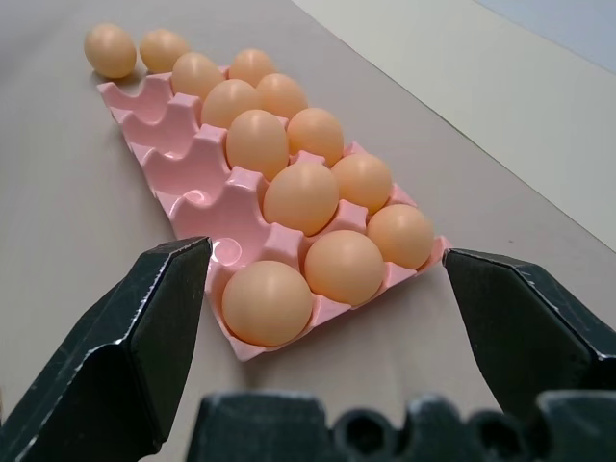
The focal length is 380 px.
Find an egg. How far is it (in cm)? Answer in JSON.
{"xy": [253, 315], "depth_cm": 16.1}
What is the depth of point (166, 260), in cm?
7.3
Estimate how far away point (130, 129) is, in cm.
24.9
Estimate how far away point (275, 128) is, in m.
0.24
